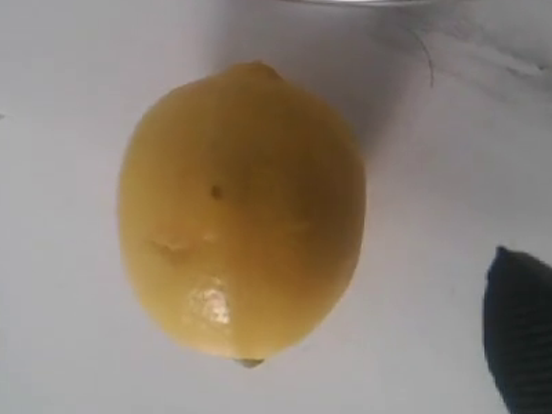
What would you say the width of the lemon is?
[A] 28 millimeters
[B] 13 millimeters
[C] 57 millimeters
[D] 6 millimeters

[C] 57 millimeters

